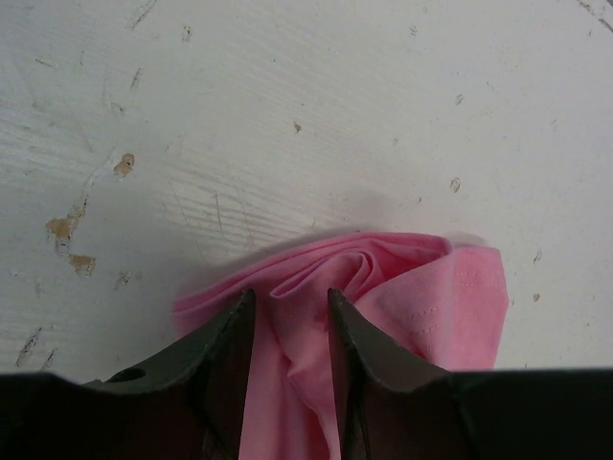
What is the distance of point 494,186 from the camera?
0.220 metres

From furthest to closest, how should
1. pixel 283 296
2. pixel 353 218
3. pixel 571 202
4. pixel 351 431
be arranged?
pixel 571 202
pixel 353 218
pixel 283 296
pixel 351 431

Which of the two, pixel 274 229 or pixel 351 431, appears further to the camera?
pixel 274 229

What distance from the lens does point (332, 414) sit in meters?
0.165

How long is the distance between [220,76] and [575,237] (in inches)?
10.14

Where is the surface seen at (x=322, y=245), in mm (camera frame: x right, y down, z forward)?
(4, 6, 168)

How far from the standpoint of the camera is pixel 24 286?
0.411 ft

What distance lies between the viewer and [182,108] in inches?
5.58

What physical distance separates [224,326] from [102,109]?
89mm

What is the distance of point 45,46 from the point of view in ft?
0.399

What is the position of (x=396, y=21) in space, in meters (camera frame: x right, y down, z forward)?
(0.040, -0.103, 0.180)

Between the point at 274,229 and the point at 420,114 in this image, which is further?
the point at 420,114

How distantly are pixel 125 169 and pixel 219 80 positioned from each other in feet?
0.164

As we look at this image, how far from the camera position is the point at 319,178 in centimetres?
17.0

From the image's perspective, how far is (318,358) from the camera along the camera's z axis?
163mm

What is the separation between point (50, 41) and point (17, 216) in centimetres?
5.9

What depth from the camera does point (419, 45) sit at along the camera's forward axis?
0.187 meters

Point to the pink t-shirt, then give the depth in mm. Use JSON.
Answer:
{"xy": [383, 288], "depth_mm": 168}
